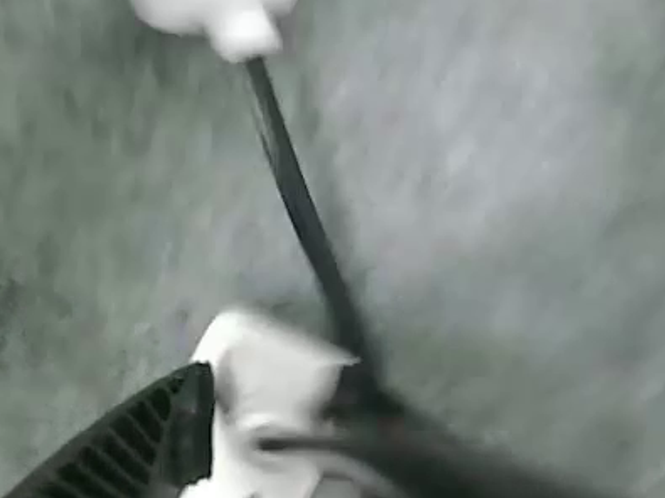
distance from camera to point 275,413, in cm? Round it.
14
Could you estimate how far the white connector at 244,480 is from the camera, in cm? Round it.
14
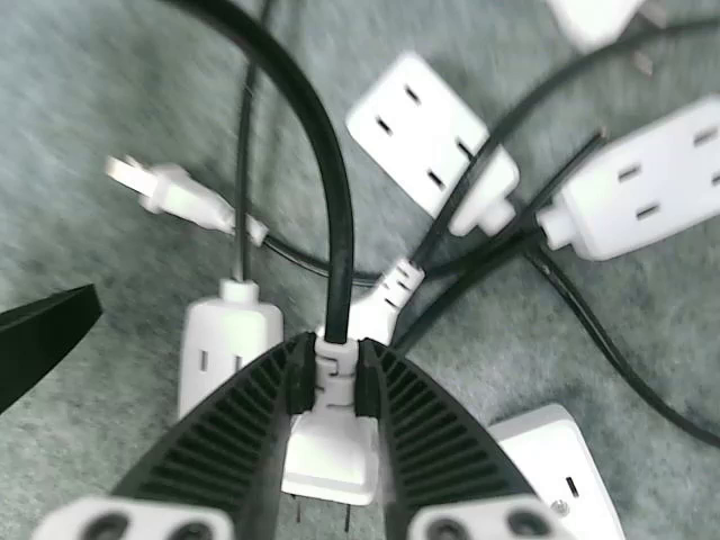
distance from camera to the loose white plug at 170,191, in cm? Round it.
17
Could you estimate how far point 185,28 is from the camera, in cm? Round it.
18
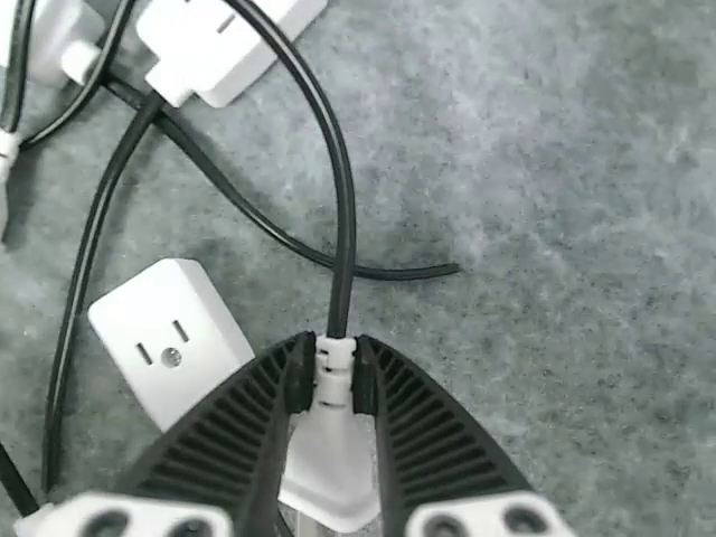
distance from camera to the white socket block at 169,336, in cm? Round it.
14
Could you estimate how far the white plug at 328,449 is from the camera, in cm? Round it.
13
